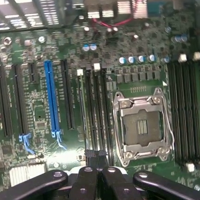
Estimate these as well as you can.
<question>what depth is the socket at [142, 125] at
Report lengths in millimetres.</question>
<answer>About 256 millimetres</answer>
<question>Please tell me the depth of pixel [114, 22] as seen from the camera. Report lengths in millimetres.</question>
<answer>About 246 millimetres</answer>
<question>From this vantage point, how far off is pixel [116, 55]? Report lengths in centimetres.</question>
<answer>About 25.0 centimetres</answer>
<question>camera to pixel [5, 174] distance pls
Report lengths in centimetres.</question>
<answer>About 23.5 centimetres</answer>
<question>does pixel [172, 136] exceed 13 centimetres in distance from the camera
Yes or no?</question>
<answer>Yes</answer>
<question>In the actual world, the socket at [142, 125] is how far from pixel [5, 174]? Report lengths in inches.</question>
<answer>About 7.6 inches</answer>
